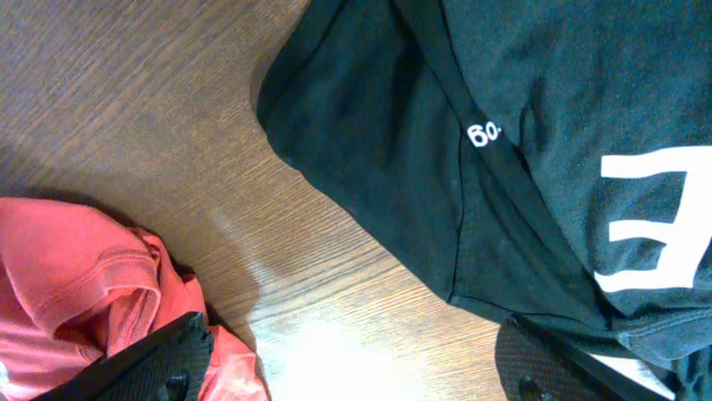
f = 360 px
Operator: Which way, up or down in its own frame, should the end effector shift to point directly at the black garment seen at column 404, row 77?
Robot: up
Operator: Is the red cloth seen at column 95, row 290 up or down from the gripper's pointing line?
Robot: down
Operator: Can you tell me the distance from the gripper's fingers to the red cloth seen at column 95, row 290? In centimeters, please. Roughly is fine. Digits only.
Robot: 22
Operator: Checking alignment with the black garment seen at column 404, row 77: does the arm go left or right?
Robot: right
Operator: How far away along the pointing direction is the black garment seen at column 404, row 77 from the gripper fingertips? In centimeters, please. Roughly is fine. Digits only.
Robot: 11
